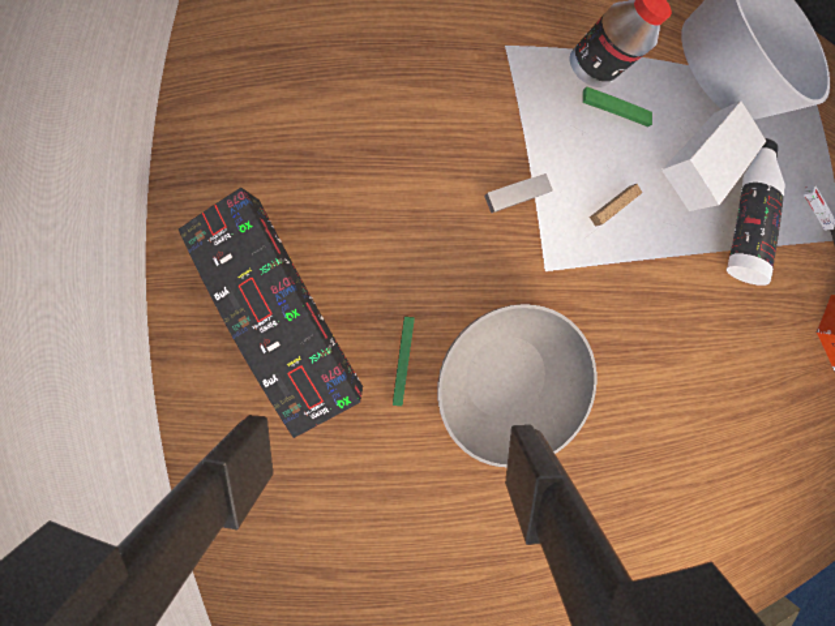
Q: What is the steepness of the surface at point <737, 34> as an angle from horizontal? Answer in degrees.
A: 86 degrees
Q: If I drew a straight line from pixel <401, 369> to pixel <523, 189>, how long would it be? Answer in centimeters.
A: 19 cm
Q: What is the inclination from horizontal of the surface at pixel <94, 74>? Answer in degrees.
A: 90 degrees
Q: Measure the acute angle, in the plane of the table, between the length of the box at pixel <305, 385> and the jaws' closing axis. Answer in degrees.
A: 60 degrees
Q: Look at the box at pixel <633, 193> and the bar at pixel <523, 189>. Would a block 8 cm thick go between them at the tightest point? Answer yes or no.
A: no
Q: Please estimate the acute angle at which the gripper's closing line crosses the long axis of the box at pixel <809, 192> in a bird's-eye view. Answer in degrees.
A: 35 degrees
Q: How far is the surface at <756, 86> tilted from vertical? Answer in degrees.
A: 5 degrees
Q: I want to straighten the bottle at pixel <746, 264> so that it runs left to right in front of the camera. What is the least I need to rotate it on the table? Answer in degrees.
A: 70 degrees
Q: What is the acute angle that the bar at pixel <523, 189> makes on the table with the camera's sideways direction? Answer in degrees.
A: 22 degrees
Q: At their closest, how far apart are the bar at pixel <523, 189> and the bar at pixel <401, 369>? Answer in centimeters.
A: 12 cm
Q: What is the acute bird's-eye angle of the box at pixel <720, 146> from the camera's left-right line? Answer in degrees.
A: 42 degrees
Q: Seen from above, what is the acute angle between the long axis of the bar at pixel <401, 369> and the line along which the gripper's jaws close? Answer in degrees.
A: 83 degrees
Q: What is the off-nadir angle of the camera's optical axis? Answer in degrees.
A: 6 degrees
